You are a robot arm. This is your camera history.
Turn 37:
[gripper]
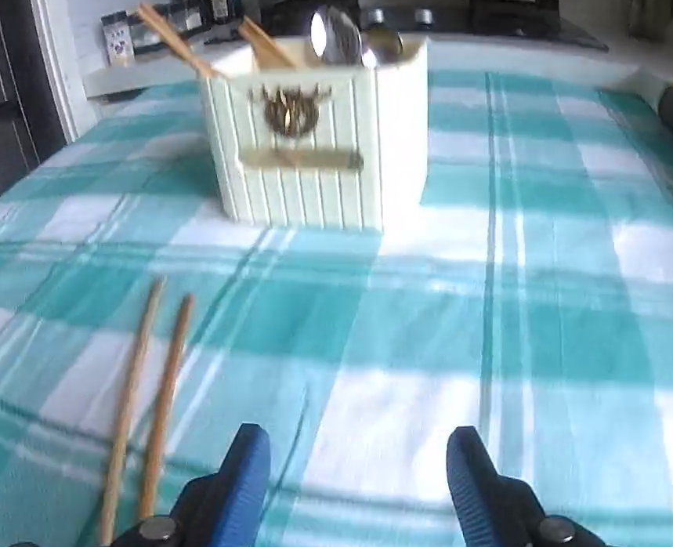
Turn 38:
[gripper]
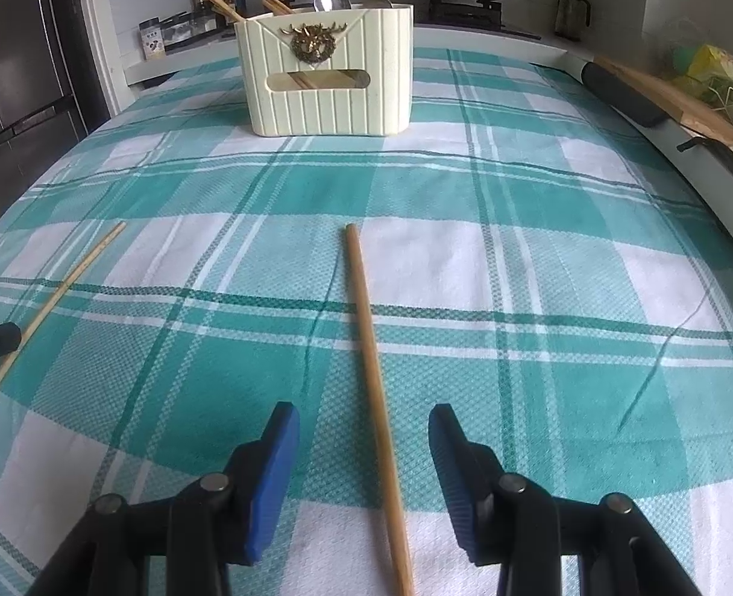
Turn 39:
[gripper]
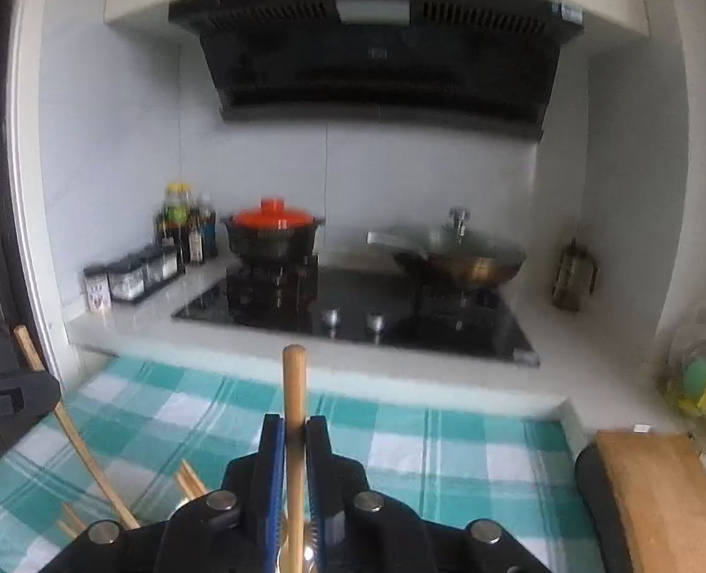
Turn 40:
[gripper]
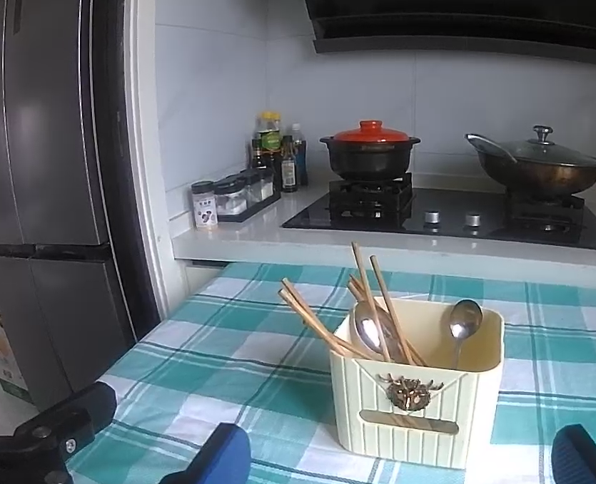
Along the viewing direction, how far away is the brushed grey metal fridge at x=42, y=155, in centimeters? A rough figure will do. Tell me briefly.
Maybe 106 centimeters.
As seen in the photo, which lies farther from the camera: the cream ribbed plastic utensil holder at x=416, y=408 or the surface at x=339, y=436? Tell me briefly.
The surface at x=339, y=436 is deeper.
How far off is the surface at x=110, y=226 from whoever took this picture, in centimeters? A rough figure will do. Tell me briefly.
Roughly 101 centimeters.
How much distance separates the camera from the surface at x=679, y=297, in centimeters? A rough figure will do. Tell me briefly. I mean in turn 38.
Estimated at 18 centimeters.
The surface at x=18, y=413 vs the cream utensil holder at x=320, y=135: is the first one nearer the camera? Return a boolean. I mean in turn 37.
True
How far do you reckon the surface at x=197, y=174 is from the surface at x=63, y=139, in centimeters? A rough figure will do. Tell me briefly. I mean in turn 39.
Around 53 centimeters.
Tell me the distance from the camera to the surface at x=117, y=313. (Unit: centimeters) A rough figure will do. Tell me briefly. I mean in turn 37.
About 31 centimeters.
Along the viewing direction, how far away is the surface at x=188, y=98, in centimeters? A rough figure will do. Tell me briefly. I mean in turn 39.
Somewhere near 105 centimeters.
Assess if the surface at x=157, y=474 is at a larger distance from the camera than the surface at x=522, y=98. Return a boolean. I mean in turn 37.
False
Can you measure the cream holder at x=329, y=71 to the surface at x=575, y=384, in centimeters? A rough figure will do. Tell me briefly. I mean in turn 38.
About 31 centimeters, straight-line.
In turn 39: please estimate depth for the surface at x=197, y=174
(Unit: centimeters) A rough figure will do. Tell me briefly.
Its depth is about 112 centimeters.
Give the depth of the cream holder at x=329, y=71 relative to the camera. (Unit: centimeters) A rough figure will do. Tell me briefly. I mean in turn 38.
Maybe 29 centimeters.
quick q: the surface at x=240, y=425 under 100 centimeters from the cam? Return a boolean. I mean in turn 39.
True
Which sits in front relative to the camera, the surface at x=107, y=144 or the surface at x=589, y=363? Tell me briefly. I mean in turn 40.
The surface at x=589, y=363.
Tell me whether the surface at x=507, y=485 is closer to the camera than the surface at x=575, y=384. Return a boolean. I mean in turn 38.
True
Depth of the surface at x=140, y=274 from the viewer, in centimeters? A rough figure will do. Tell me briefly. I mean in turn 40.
That's 101 centimeters.
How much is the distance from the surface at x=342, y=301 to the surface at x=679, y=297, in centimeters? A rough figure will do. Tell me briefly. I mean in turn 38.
It's about 22 centimeters.
